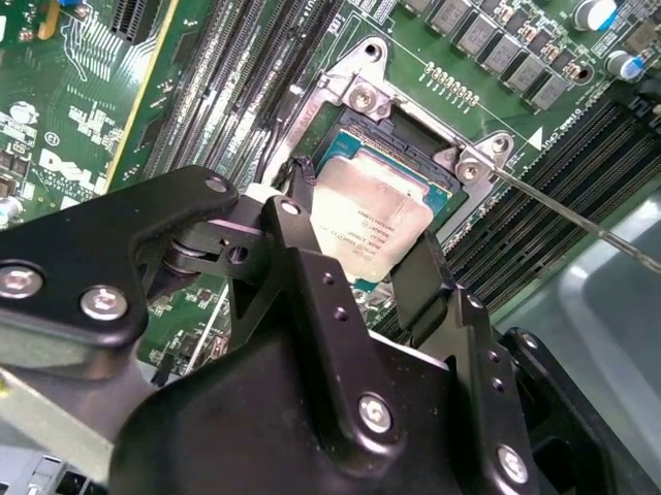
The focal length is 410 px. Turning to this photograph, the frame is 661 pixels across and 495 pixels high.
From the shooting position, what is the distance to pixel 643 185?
0.151 meters

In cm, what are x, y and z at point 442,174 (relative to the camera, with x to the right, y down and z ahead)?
(4.2, -2.5, 15.0)

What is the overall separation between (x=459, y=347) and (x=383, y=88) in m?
0.085

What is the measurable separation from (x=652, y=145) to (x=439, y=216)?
0.076 meters

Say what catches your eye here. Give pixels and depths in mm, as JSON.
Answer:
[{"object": "thin socket lever", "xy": [563, 211], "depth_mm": 115}, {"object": "open socket", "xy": [404, 132], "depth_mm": 145}, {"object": "cpu", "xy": [377, 211], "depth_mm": 147}]

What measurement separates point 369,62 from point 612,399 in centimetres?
13.8

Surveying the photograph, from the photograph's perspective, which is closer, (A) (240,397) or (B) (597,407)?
(A) (240,397)

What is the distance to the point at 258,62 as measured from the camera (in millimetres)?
132

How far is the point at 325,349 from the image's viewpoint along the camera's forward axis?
7.1cm

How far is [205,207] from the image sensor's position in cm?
9.9

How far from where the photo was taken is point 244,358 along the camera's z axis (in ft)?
0.231

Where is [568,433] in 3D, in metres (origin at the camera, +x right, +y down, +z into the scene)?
(0.055, 0.044, 0.094)

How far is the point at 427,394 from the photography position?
0.084 m

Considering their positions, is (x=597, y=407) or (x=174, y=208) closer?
(x=174, y=208)

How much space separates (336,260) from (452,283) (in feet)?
0.176

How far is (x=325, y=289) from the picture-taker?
0.279 feet

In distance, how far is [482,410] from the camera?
3.05 inches

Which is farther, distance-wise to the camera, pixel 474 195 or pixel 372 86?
pixel 474 195
